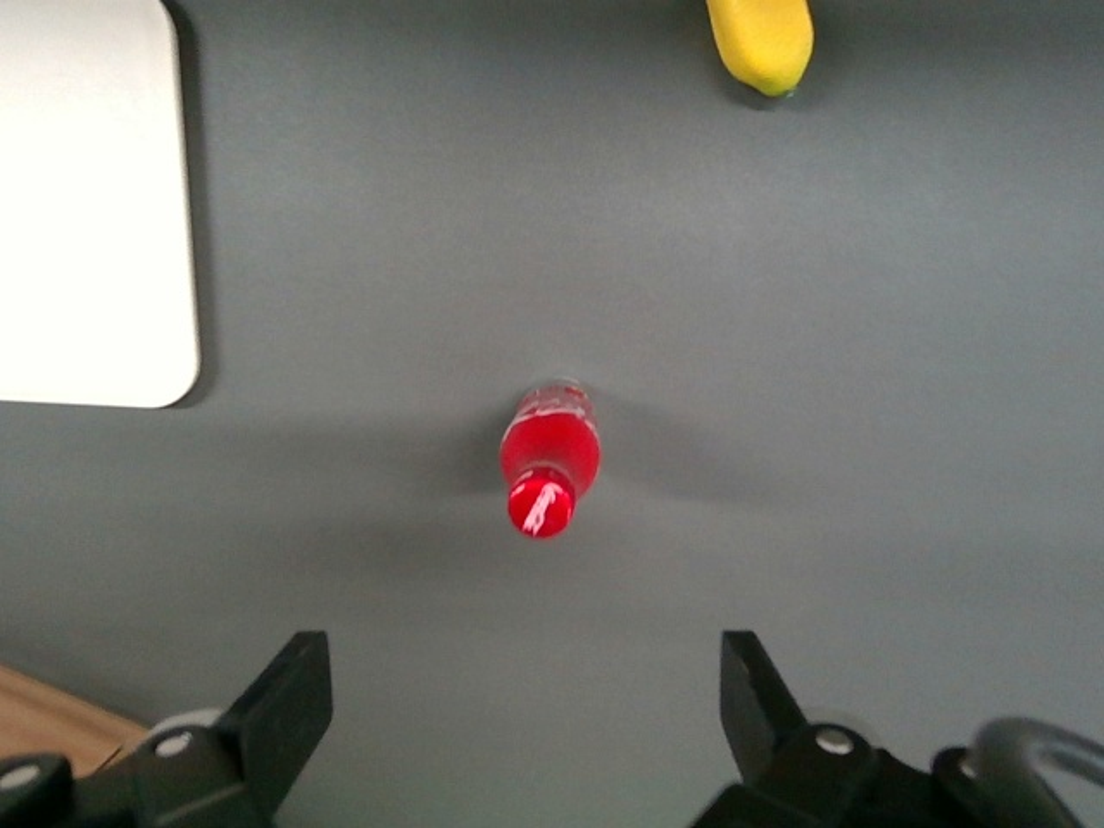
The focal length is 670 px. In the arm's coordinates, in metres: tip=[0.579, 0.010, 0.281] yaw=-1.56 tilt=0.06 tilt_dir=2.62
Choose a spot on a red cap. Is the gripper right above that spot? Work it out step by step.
Red cap: at (542, 495)
Going straight down, the gripper lands at: (545, 496)
Gap right in the image ~ -0.001 m
Gap up in the image ~ 0.001 m
Image right, in the arm's axes = (cos(yaw), sin(yaw)) = (cos(-1.56), sin(-1.56)) = (0.011, -1.000)
Image up, in the arm's axes = (-sin(yaw), cos(yaw)) = (1.000, 0.011)
Move = gap right * image right + gap up * image up = -0.001 * (0.011, -1.000) + 0.001 * (1.000, 0.011) = (0.001, 0.001) m
Target = tip + move = (0.579, 0.010) + (0.001, 0.001) = (0.580, 0.011) m
Length of the move = sqrt(0.001**2 + 0.001**2) = 0.001 m
Lined up (within 0.02 m)? 0.001 < 0.02, so yes
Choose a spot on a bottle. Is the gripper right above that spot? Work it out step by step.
Bottle: at (549, 452)
Going straight down, the gripper lands at: (545, 496)
Gap right in the image ~ 0.001 m
Gap up in the image ~ 0.011 m
Image right, in the arm's axes = (cos(yaw), sin(yaw)) = (cos(-1.56), sin(-1.56)) = (0.011, -1.000)
Image up, in the arm's axes = (-sin(yaw), cos(yaw)) = (1.000, 0.011)
Move = gap right * image right + gap up * image up = 0.001 * (0.011, -1.000) + 0.011 * (1.000, 0.011) = (0.011, -0.001) m
Target = tip + move = (0.579, 0.010) + (0.011, -0.001) = (0.590, 0.009) m
Length of the move = sqrt(0.011**2 + (-0.001)**2) = 0.011 m
Lined up (within 0.02 m)? 0.011 < 0.02, so yes
